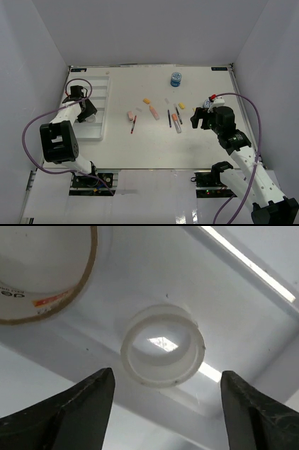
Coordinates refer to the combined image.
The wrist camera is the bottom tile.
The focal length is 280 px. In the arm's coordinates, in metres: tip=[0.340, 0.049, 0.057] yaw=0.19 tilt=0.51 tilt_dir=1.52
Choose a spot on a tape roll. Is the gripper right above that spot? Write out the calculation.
Tape roll: pixel (4, 292)
Where the gripper would land: (160, 347)
Gap right in the picture ≈ -0.085 m
Gap up in the picture ≈ 0.042 m
Picture right, in the arm's axes = (cos(yaw), sin(yaw)) = (cos(0.19), sin(0.19)) = (0.982, 0.189)
Picture up, in the arm's axes = (-sin(yaw), cos(yaw)) = (-0.189, 0.982)
Move = gap right · picture right + gap up · picture up = -0.085 · (0.982, 0.189) + 0.042 · (-0.189, 0.982) = (-0.091, 0.025) m
Goal = tip + move = (0.340, 0.049) + (-0.091, 0.025) = (0.249, 0.074) m
Distance to move = √((-0.091)² + 0.025²) = 0.094 m
Lined up (within 0.02 m)? 0.094 ≥ 0.02, so no
